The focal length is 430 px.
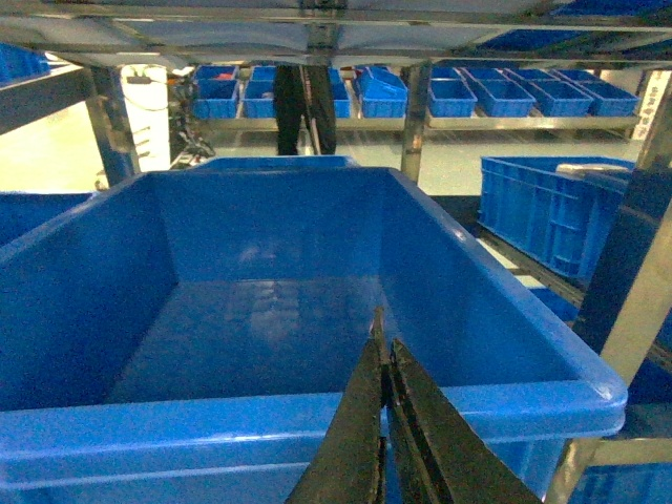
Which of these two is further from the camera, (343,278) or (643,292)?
(343,278)

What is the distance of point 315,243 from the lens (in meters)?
0.634

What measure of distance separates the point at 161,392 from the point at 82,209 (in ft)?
0.633

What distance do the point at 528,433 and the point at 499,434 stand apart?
12 mm

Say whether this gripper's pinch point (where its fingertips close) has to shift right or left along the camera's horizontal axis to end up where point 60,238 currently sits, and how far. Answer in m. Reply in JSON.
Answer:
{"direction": "left", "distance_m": 0.249}

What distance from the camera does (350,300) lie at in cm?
58.5

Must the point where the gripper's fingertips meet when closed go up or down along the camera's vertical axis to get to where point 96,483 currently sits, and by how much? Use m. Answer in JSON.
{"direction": "down", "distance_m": 0.059}

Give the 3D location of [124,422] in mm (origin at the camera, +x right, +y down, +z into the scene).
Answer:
(-78, 57, 149)

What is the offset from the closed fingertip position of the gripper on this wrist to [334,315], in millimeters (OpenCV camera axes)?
(-23, 49, 452)

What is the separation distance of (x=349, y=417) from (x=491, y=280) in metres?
0.218

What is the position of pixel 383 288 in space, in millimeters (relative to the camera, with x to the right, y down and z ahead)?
(55, 40, 613)

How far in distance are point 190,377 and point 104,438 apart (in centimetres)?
31.4

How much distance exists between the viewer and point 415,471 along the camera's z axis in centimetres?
7.9

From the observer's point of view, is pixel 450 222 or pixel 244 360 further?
pixel 244 360

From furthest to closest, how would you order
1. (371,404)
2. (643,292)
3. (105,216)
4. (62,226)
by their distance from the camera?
(105,216), (62,226), (643,292), (371,404)

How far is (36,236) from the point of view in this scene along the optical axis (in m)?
0.337

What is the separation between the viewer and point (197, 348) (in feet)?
1.602

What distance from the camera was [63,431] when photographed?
0.479 ft

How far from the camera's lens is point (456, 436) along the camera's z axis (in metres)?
0.070

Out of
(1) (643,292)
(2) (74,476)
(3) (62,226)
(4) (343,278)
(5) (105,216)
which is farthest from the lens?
(4) (343,278)

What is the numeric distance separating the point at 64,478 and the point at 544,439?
18.0 centimetres

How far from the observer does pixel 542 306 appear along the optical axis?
0.238 metres

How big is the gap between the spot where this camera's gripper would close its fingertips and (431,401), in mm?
24

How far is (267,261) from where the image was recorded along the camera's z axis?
2.096ft

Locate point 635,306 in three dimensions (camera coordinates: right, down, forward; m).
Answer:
(0.204, 0.032, 0.297)

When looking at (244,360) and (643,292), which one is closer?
(643,292)

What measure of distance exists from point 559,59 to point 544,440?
753mm
